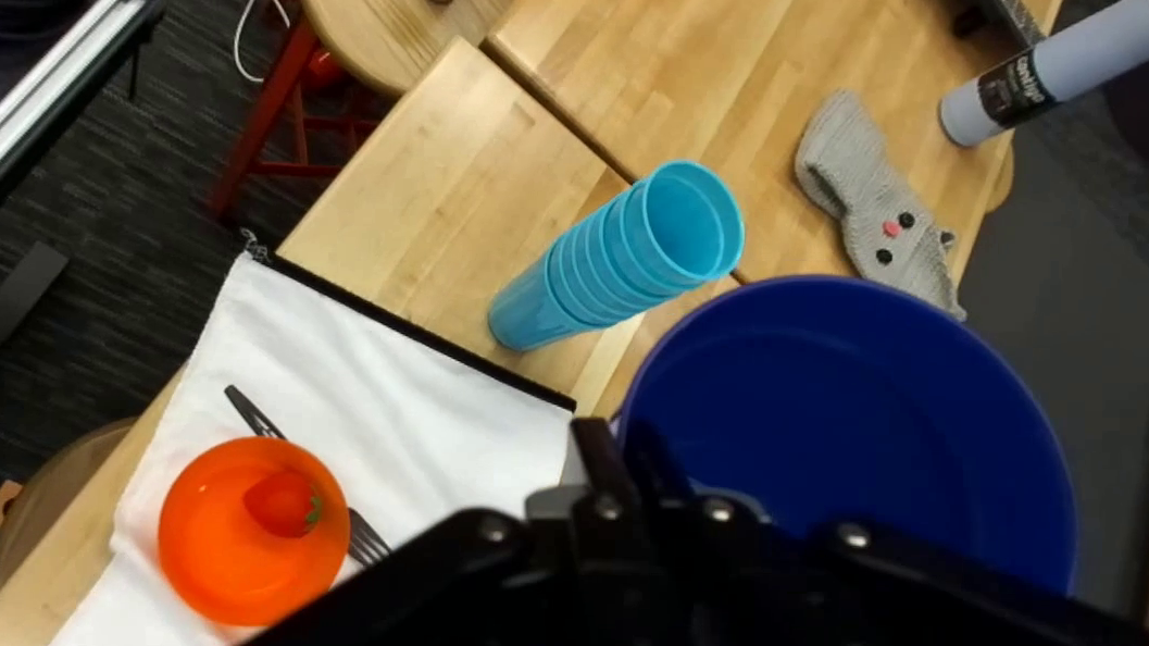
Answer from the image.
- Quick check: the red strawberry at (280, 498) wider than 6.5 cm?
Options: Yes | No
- No
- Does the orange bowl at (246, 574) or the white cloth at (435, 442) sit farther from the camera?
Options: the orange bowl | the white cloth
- the white cloth
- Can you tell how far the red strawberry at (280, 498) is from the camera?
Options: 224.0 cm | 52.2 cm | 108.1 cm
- 52.2 cm
